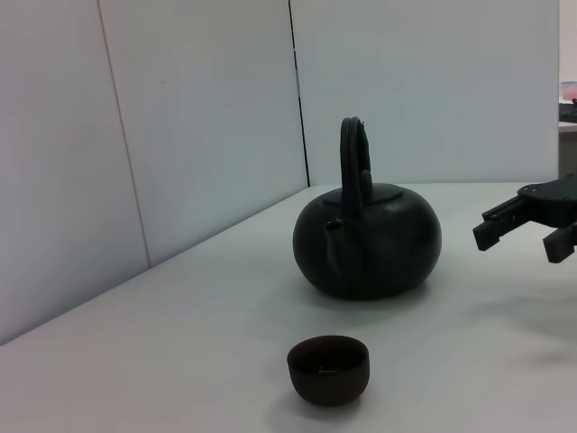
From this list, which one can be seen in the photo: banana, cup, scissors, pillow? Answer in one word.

Cup

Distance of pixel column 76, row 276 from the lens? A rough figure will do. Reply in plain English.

From the lens, pixel column 76, row 276 is about 58cm away.

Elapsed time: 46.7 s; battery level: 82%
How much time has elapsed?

46.7 s

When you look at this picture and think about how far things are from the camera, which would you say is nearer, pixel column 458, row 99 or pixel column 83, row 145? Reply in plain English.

Between pixel column 458, row 99 and pixel column 83, row 145, the one more in the foreground is pixel column 83, row 145.

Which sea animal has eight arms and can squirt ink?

An octopus

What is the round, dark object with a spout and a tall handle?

It is a teapot or kettle.

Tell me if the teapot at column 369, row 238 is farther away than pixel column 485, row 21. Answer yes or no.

No

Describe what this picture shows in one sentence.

A dark teapot with an upright handle and a small dark cup sit on a white surface in front of pale panels, with part of a black gripper at the right edge.

